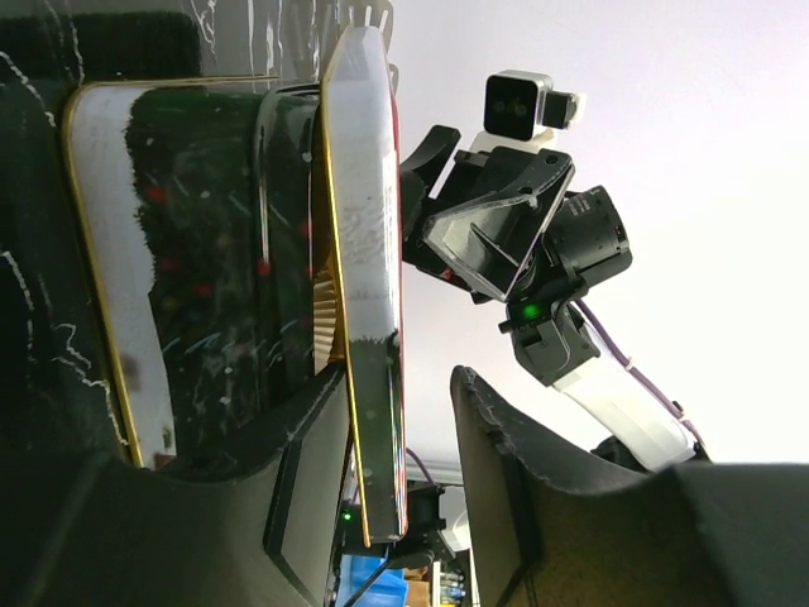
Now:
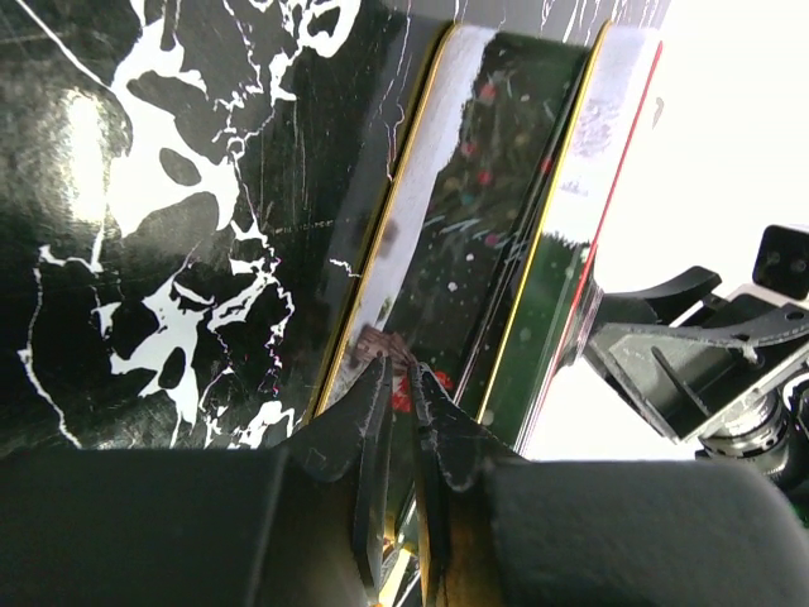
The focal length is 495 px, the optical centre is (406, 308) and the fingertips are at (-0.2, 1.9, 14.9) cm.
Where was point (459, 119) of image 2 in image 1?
[140, 232]
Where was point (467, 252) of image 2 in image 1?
[223, 366]
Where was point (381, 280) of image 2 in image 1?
[147, 412]
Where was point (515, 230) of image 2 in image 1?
[262, 337]
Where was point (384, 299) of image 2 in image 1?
[162, 427]
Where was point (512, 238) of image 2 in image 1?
[263, 344]
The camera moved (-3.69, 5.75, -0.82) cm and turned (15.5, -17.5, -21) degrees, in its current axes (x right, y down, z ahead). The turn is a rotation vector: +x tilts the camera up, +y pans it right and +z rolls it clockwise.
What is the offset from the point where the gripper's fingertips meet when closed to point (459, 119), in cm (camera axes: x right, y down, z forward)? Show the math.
In image 1: (140, 232)
Lens distortion: small
With the camera's turn undone = (140, 232) rotated by (-15.5, 17.5, 21) degrees = (329, 312)
Disparity in y = 312 − 119 = 193 px
Pixels from centre = 312 − 308 = 4 px
Depth = (focal length × move down − pixels from centre × move ahead) ÷ disparity = (495 × 5.75 − 4 × (-0.82)) ÷ 193 = (2846.25 − (-3.28)) ÷ 193 = 2849.53 ÷ 193 = 14.8 cm
Right of the camera = (x − centre x) × depth ÷ focal length = (459 − 406) × 14.8 ÷ 495 = 1.6 cm
Down from the camera = (y − centre y) × depth ÷ focal length = (119 − 308) × 14.8 ÷ 495 = -5.7 cm
Offset = (right, down, depth) − fingertips = (1.6, -5.7, 14.8) − (-0.2, 1.9, 14.9) = (1.8, -7.6, -0.1) cm
Would closing now pinch that exact spot? no
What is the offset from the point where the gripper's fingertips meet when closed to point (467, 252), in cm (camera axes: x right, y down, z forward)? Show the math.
In image 1: (223, 366)
Lens distortion: small
With the camera's turn undone = (223, 366) rotated by (-15.5, 17.5, 21) degrees = (342, 455)
Disparity in y = 455 − 252 = 203 px
Pixels from centre = 455 − 308 = 147 px
Depth = (focal length × move down − pixels from centre × move ahead) ÷ disparity = (495 × 5.75 − 147 × (-0.82)) ÷ 203 = (2846.25 − (-120.54)) ÷ 203 = 2966.79 ÷ 203 = 14.6 cm
Right of the camera = (x − centre x) × depth ÷ focal length = (467 − 406) × 14.6 ÷ 495 = 1.8 cm
Down from the camera = (y − centre y) × depth ÷ focal length = (252 − 308) × 14.6 ÷ 495 = -1.7 cm
Offset = (right, down, depth) − fingertips = (1.8, -1.7, 14.6) − (-0.2, 1.9, 14.9) = (2.0, -3.6, -0.3) cm
Would closing now pinch that exact spot? no
